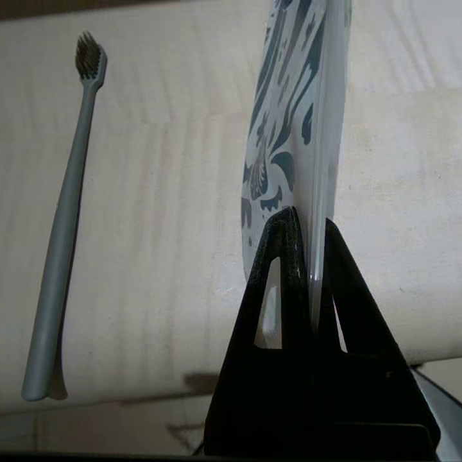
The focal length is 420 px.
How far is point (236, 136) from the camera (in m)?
0.210
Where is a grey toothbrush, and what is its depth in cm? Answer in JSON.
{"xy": [62, 237], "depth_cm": 19.3}
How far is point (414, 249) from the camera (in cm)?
19.4
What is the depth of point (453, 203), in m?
0.199
